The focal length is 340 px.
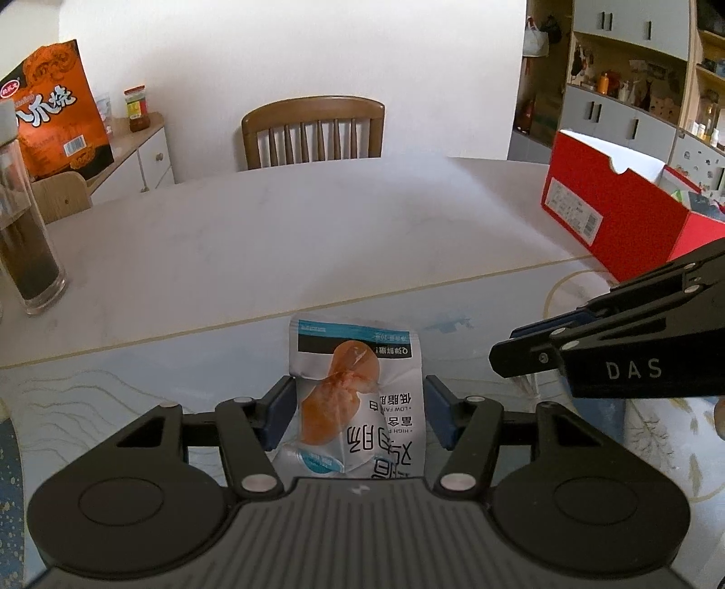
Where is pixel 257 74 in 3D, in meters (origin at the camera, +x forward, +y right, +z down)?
(0.833, -0.313, -0.697)

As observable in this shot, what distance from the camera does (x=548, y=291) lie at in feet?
0.87

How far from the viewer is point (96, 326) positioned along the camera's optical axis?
215 millimetres

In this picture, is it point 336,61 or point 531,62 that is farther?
point 531,62

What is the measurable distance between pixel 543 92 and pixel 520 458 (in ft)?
10.30

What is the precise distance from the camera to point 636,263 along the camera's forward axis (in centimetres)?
25.5

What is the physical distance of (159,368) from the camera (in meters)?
0.19

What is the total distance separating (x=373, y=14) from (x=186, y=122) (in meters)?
0.69

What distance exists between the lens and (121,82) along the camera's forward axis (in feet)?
2.19

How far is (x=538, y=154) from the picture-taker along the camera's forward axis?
240.7 centimetres

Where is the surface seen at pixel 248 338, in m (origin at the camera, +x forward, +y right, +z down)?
(0.216, -0.074, 0.024)

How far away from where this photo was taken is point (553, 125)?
2.15 meters

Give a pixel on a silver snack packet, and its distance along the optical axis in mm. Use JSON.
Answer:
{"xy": [358, 403], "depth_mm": 125}

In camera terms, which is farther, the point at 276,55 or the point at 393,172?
the point at 276,55

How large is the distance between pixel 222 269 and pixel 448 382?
202 millimetres

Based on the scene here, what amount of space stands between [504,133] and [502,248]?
1.21 metres

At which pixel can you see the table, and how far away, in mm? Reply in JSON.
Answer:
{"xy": [317, 236], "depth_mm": 314}

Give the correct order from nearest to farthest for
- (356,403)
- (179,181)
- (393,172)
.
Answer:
(356,403), (393,172), (179,181)

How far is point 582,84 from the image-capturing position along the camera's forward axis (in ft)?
5.97
